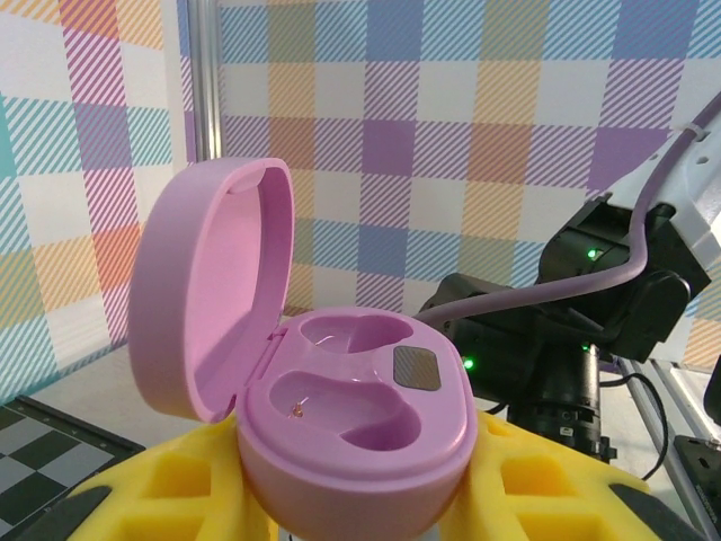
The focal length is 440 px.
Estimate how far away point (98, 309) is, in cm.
65.1
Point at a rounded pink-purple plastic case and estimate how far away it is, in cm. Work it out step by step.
Position in the image: (354, 455)
Edges: (151, 213), (434, 519)
Size in the image = sqrt((434 - 151)^2 + (519 - 213)^2) = 417 px
Physical size: about 5.8 cm
Depth = focal length * physical size / size in the image = 440 * 5.8 / 417 = 6.1 cm
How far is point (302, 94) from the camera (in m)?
0.754
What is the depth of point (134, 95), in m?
0.666
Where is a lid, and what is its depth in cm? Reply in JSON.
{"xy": [208, 284], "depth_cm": 8.1}
